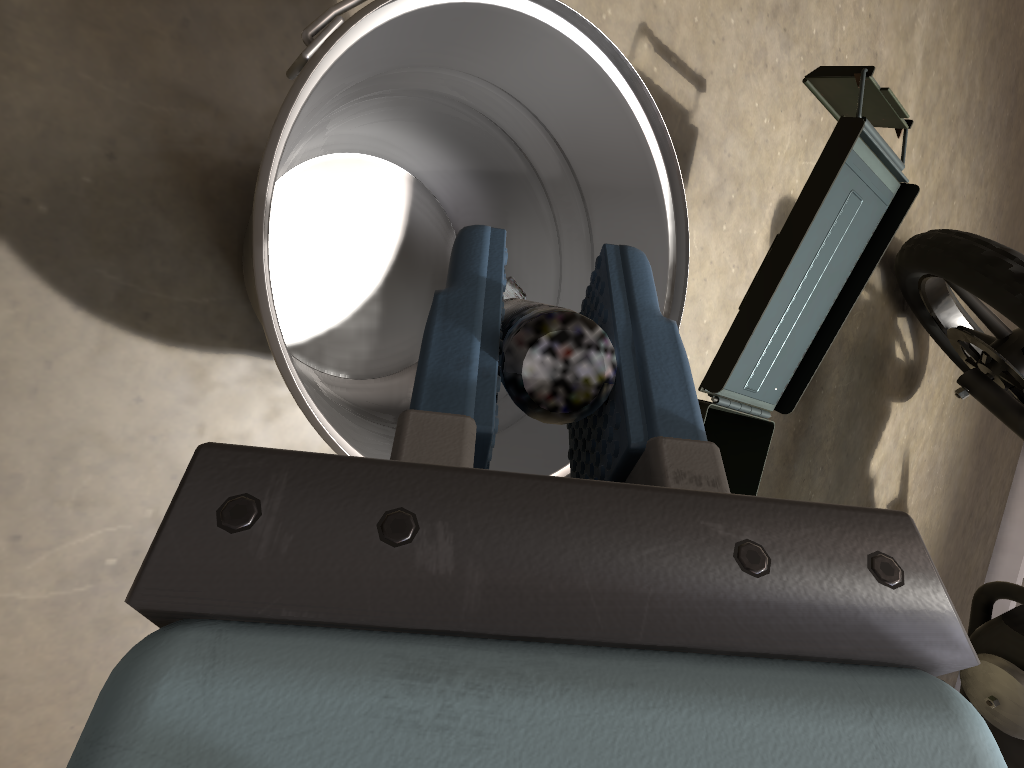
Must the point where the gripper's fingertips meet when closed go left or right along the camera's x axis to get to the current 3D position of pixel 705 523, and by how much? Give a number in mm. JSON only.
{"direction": "right", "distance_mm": 18}

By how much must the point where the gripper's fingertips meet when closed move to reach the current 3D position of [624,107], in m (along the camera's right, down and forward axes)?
(0.064, -0.153, 0.208)

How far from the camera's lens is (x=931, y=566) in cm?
6.9

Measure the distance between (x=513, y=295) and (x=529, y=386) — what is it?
0.647 ft

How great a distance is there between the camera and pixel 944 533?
1702 mm

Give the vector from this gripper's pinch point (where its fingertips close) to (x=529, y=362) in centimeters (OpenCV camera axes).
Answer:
(-0.4, 1.7, -4.2)

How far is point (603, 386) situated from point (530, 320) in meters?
0.017

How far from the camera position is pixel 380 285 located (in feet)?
1.680

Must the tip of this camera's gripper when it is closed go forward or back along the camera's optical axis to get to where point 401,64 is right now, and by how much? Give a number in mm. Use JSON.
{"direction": "forward", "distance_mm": 179}

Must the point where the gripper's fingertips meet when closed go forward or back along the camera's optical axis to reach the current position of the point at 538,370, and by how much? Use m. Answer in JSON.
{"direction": "back", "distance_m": 0.041}

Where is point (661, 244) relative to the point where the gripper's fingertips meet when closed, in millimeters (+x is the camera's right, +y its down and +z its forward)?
(99, -78, 251)

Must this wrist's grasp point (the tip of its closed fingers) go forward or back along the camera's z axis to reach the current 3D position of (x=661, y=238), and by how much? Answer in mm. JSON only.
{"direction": "forward", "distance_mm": 250}

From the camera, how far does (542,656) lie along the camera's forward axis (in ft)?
0.187

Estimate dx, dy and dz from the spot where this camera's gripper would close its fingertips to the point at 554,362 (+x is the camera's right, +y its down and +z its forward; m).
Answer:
(0.000, 0.017, -0.041)

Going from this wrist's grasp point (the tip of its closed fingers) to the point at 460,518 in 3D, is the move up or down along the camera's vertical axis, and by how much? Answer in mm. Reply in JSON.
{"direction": "down", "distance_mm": 36}

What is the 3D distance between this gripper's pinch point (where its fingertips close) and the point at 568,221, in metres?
0.324

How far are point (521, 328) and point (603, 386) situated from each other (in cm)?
1.7

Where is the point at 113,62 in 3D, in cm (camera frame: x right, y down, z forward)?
(-28.0, -22.6, 37.8)

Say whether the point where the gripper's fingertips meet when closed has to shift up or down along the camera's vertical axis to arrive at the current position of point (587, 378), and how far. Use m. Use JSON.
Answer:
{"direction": "down", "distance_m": 0.019}

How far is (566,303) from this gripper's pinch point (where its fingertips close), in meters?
0.325
